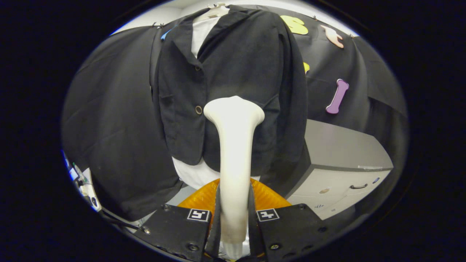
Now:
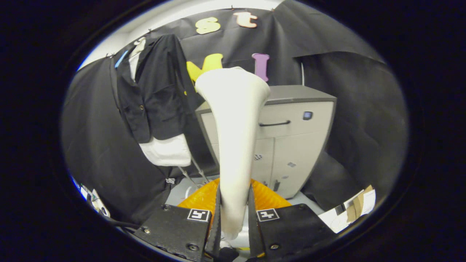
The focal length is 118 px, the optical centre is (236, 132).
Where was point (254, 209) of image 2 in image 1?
on the gripper
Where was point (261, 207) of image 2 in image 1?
on the gripper
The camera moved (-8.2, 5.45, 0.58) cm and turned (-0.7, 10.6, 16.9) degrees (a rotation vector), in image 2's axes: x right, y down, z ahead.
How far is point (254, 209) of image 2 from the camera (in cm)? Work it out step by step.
In image 1: it moves with the camera, so can't triangulate
Depth: about 7.2 cm
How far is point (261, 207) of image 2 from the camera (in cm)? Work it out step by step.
In image 1: it moves with the camera, so can't triangulate
Depth: about 7.7 cm
